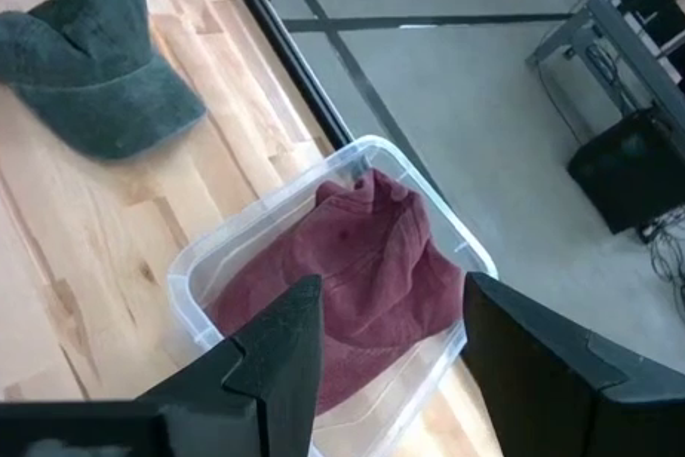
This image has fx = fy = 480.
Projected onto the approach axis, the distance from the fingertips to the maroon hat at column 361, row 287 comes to 9.6 inches.
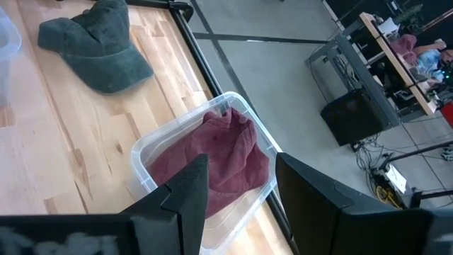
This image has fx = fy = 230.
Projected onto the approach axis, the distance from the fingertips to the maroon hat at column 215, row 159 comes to 9.6 inches.
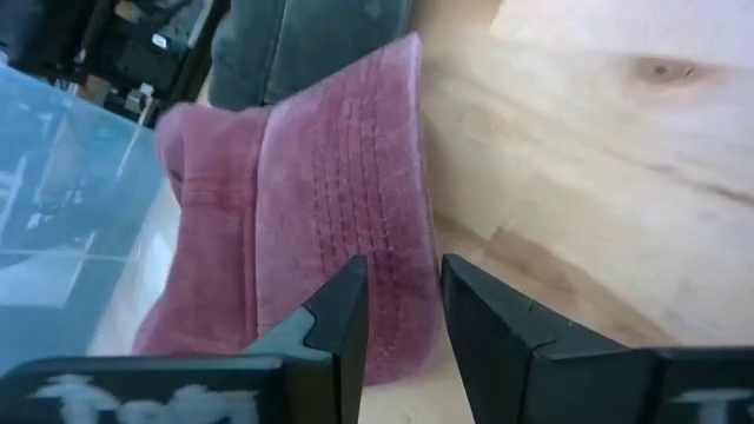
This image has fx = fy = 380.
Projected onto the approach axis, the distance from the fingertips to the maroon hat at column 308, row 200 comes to 1.5 inches.
